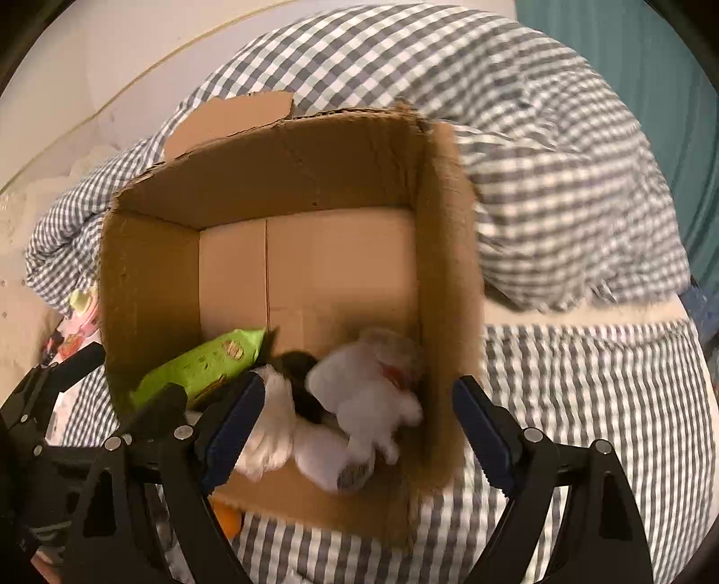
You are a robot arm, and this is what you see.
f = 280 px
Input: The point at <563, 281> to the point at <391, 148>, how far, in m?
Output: 0.199 meters.
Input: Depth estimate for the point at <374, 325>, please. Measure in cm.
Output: 26.7 centimeters.
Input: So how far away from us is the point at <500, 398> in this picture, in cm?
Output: 22.9 centimeters.
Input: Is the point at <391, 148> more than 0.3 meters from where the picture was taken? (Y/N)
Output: N.
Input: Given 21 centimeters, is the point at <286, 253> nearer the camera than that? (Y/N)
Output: N.
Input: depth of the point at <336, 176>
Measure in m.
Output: 0.200 meters.
